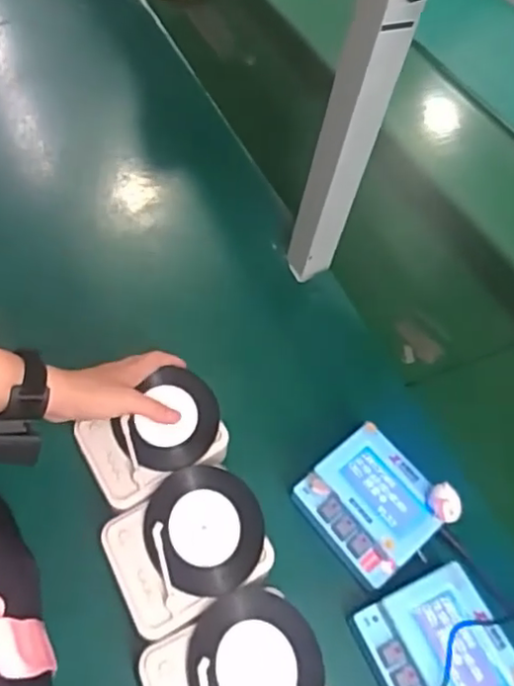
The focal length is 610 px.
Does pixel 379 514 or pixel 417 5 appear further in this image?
pixel 379 514

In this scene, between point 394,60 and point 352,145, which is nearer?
point 394,60

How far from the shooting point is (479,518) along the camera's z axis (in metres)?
0.659

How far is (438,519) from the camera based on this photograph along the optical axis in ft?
1.936

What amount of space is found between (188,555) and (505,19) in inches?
43.38

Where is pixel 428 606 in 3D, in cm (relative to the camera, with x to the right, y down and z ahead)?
(13.0, 20.0, 55.9)

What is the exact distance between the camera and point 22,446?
530 millimetres

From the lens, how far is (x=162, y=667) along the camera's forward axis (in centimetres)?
51.7

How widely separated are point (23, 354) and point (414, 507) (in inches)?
14.41

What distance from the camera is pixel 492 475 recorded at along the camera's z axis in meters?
0.684

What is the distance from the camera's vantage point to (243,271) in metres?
0.876

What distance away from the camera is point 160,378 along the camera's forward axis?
615mm

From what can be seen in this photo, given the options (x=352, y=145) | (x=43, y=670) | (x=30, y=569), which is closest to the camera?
(x=43, y=670)

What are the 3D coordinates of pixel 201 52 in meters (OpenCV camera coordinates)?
(-0.096, -0.504, 0.985)

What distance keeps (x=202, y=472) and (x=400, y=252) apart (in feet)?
2.297

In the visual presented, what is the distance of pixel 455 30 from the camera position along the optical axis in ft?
3.799

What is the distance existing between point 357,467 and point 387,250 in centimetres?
63.3

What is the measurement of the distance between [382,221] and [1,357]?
845mm

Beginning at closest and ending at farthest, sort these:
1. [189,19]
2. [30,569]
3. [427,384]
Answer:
1. [30,569]
2. [427,384]
3. [189,19]

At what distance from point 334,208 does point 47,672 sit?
47.8 cm

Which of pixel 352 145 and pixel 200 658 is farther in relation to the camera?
pixel 352 145

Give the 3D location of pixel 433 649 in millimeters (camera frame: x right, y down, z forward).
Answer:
(126, 221, 536)

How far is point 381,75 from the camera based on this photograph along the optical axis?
512mm
